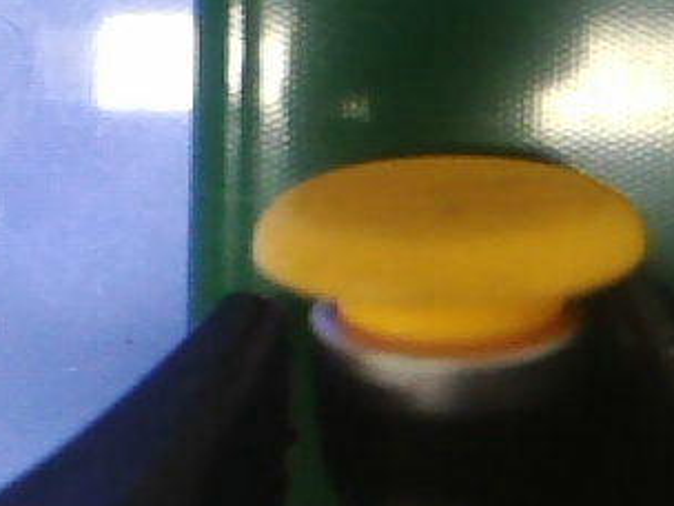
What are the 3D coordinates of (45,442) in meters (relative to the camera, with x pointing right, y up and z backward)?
(-0.055, -0.035, -0.220)

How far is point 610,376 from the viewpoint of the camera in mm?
115

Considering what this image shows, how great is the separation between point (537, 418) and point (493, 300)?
0.042ft

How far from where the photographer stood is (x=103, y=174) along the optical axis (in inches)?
8.39

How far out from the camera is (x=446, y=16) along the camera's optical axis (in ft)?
0.452

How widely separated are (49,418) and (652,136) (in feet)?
0.438

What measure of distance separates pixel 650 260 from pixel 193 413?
0.229ft

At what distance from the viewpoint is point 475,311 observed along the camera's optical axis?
108 millimetres

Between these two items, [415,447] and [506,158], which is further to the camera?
[506,158]

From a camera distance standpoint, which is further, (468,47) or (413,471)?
(468,47)

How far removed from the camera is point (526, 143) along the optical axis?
14.0 cm

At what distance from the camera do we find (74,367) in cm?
21.9

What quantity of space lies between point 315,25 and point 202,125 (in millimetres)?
20

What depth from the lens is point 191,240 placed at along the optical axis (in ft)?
0.490

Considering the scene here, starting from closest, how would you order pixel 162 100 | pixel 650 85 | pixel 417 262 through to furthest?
pixel 417 262, pixel 650 85, pixel 162 100

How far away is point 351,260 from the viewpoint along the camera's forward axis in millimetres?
110

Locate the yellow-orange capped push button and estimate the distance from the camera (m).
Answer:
(451, 231), 0.111 m

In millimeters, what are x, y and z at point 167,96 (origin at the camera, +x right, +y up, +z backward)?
(-32, 30, -209)
